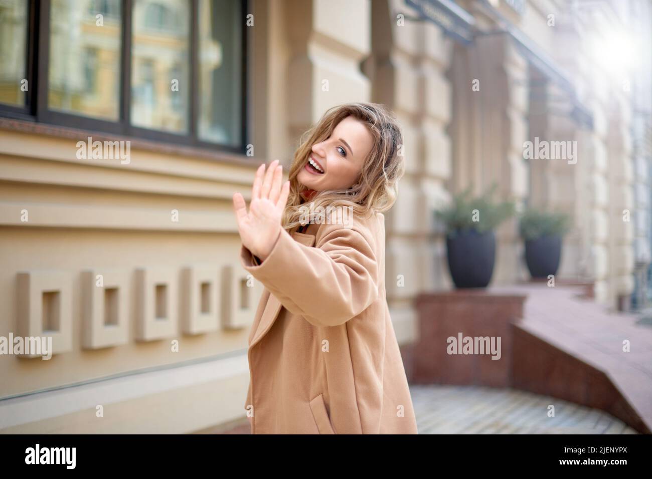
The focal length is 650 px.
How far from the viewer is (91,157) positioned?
3.28 m

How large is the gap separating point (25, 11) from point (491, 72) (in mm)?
7213

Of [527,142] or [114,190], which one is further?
[527,142]

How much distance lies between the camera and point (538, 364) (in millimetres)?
5887

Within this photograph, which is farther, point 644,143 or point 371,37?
point 644,143

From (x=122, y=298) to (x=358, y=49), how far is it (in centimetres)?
290

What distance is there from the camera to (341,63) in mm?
5266

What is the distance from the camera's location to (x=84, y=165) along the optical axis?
328 cm

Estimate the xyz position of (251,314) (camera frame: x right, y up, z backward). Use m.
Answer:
(-0.50, -0.51, -4.42)

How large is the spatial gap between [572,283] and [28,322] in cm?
844

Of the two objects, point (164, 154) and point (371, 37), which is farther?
point (371, 37)

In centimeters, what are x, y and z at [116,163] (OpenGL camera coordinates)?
(-109, 40, -342)

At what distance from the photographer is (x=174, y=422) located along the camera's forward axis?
3.62m

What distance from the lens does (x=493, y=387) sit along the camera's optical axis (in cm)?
614

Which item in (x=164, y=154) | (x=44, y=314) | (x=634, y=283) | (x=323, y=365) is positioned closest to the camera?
(x=323, y=365)

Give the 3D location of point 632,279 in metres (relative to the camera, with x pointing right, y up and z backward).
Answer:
(6.91, -0.90, -14.78)

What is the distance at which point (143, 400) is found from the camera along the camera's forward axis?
3.45 m

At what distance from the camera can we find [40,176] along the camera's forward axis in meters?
3.06

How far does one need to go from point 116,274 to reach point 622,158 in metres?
14.2

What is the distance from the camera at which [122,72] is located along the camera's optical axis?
12.4ft

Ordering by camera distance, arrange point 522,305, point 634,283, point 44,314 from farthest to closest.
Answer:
point 634,283, point 522,305, point 44,314
